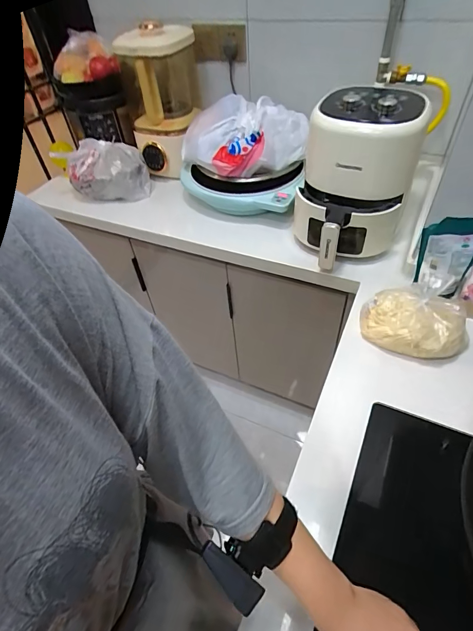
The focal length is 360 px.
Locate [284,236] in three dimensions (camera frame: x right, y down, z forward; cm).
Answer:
(12.3, -20.4, 94.2)

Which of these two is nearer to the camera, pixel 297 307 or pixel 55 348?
pixel 55 348

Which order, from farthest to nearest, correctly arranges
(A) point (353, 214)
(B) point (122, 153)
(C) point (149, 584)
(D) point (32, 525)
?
1. (B) point (122, 153)
2. (A) point (353, 214)
3. (C) point (149, 584)
4. (D) point (32, 525)

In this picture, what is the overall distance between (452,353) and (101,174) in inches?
37.18

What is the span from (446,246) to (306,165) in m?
0.443

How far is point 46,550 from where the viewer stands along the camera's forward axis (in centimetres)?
21.3

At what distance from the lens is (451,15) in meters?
0.743

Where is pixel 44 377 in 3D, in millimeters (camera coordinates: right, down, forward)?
(-117, 38, 222)

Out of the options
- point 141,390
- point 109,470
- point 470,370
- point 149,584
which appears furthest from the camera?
point 470,370

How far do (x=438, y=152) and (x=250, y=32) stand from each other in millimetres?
617

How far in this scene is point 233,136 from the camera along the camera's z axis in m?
0.883

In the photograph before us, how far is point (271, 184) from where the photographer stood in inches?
36.37

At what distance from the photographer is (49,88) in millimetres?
1137

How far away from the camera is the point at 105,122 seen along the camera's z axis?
3.534 ft

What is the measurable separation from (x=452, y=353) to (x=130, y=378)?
61.1 cm

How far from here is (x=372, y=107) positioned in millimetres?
722

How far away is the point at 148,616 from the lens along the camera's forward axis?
13.55 inches

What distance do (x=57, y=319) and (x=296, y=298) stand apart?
2.716ft

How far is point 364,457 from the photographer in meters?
0.610

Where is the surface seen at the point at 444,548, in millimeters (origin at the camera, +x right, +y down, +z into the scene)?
(287, 321, 502)

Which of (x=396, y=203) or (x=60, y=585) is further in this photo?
(x=396, y=203)

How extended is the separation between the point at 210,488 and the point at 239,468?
3.3cm
